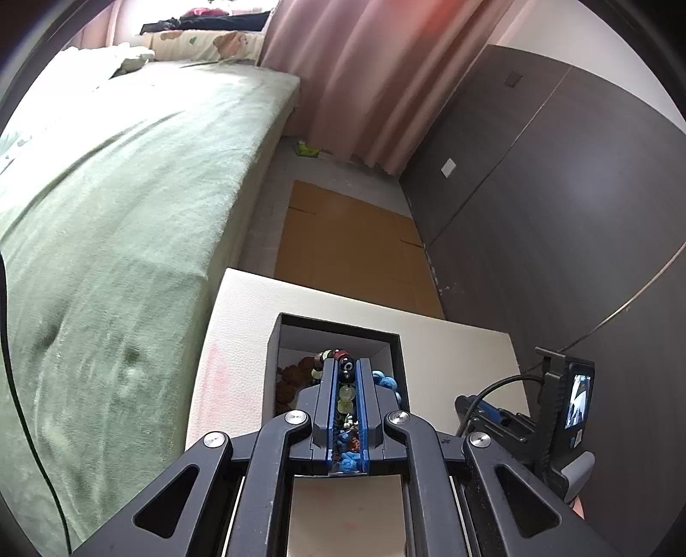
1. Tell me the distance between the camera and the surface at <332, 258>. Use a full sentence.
The camera sees the surface at <332, 258> at a depth of 971 millimeters.
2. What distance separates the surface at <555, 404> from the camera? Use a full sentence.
The distance between the lens and the surface at <555, 404> is 134 millimeters.
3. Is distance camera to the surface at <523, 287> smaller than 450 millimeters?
no
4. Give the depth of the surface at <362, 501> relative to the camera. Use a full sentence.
In camera coordinates, the surface at <362, 501> has a depth of 178 millimeters.
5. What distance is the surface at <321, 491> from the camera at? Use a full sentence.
The surface at <321, 491> is at a depth of 173 millimeters.
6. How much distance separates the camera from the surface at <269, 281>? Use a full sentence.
Measured from the camera, the surface at <269, 281> is 269 millimeters away.
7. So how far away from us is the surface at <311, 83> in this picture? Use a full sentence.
The surface at <311, 83> lies at roughly 1044 millimeters from the camera.
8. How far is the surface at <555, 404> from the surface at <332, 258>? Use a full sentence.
The distance separating the surface at <555, 404> and the surface at <332, 258> is roughly 889 millimeters.
